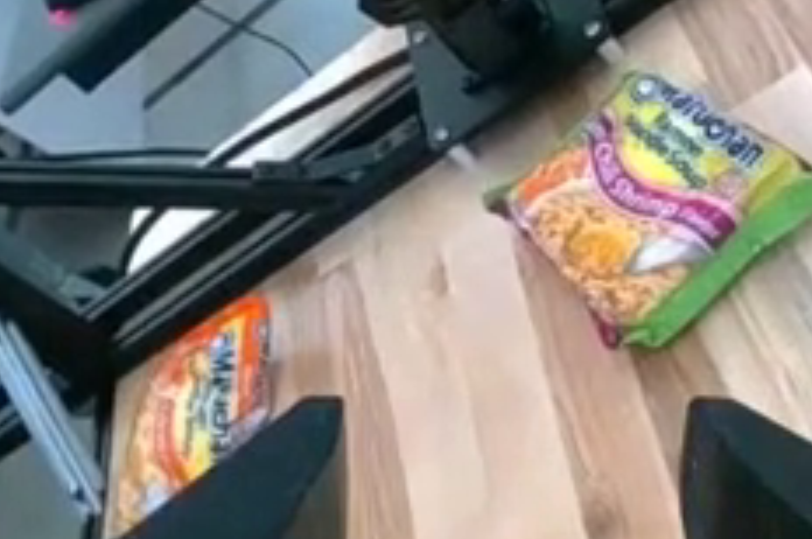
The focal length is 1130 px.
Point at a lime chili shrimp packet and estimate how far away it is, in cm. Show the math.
Pixel: (666, 194)
Endpoints: (567, 277), (743, 128)
Apparent span = sqrt((743 - 567)^2 + (277 - 128)^2) = 231 px
Real span: about 10.6 cm
Distance from the camera = focal length * real span / apparent span = 1130 * 10.6 / 231 = 51.9 cm
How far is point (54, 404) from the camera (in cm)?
74.9
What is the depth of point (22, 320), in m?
0.760
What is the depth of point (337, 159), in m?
0.730
